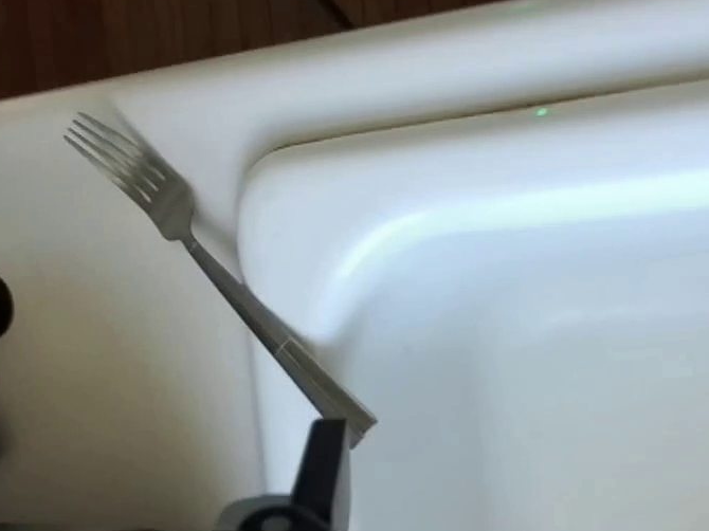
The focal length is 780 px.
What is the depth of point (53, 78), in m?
1.60
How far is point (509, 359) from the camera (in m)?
0.38
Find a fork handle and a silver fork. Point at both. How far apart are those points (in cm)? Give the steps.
Fork handle: pixel (335, 403), depth ≈ 34.6 cm
Silver fork: pixel (119, 154), depth ≈ 38.8 cm
Offset in the image plane ≈ 16.6 cm
Depth offset = 38.8 - 34.6 = 4.2 cm
Distance = √(offset in the image plane² + depth offset²) = √(16.6² + 4.2²) = 17.1 cm
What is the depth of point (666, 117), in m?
0.30
